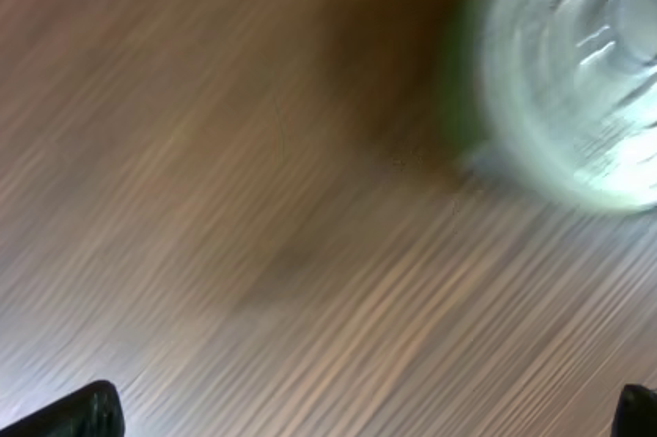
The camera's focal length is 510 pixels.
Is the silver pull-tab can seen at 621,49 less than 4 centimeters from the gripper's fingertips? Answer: No
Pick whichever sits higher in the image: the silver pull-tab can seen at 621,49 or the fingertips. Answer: The silver pull-tab can seen at 621,49
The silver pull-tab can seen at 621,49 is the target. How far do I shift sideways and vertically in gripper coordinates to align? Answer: Right 5.9 centimeters / up 5.8 centimeters
